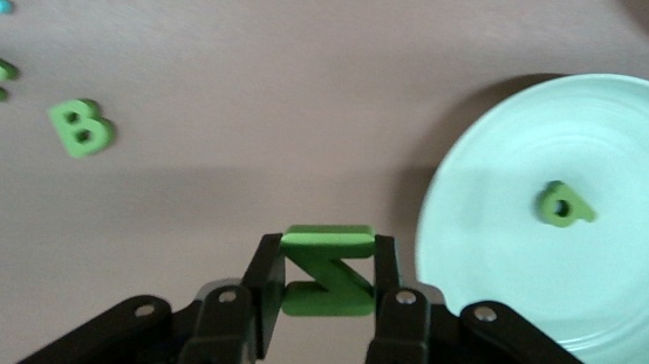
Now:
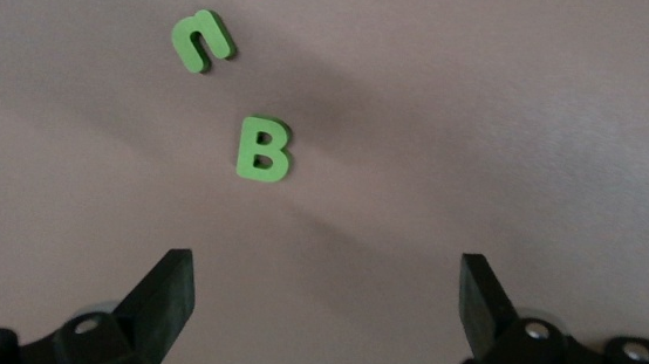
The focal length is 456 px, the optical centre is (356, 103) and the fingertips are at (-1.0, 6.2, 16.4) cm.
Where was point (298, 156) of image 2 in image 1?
[113, 118]
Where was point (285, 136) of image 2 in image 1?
[87, 107]
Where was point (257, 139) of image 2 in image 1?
[68, 121]
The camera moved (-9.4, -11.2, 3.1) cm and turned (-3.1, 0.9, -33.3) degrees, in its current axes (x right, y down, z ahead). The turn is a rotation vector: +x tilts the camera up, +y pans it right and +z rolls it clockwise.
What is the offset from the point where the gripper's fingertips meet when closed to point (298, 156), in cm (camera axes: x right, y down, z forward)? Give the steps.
Match in image 1: (113, 118)
Lens distortion: small
With the camera's turn undone = (113, 118) rotated by (3.1, -0.9, 33.3) degrees = (141, -45)
Parallax in y = -45 - 156 = -201 px
Pixels from centre = -45 - 103 = -148 px
Depth = (focal length * move down - pixels from centre * move ahead) / parallax = (456 * (-11.2) - (-148) * 3.1) / (-201) = (-5107.2 - (-458.8)) / (-201) = -4648.4 / (-201) = 23.1 cm
Right of the camera = (x - centre x) * depth / focal length = (298 - 356) * 23.1 / 456 = -2.9 cm
Down from the camera = (y - centre y) * depth / focal length = (156 - 103) * 23.1 / 456 = 2.7 cm
From the fingertips = (right, down, depth) - fingertips = (-2.9, 2.7, 23.1) - (-1.0, 6.2, 16.4) = (-1.9, -3.5, 6.7) cm
Is that point where the fingertips would close? no
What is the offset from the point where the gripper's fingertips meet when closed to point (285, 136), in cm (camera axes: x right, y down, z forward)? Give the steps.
Match in image 1: (87, 107)
Lens distortion: small
With the camera's turn undone = (87, 107) rotated by (3.1, -0.9, 33.3) degrees = (125, -70)
Parallax in y = -70 - 136 = -206 px
Pixels from centre = -70 - 103 = -173 px
Depth = (focal length * move down - pixels from centre * move ahead) / parallax = (456 * (-11.2) - (-173) * 3.1) / (-206) = (-5107.2 - (-536.3)) / (-206) = -4570.9 / (-206) = 22.2 cm
Right of the camera = (x - centre x) * depth / focal length = (285 - 356) * 22.2 / 456 = -3.5 cm
Down from the camera = (y - centre y) * depth / focal length = (136 - 103) * 22.2 / 456 = 1.6 cm
From the fingertips = (right, down, depth) - fingertips = (-3.5, 1.6, 22.2) - (-1.0, 6.2, 16.4) = (-2.5, -4.6, 5.8) cm
Is that point where the fingertips would close? no
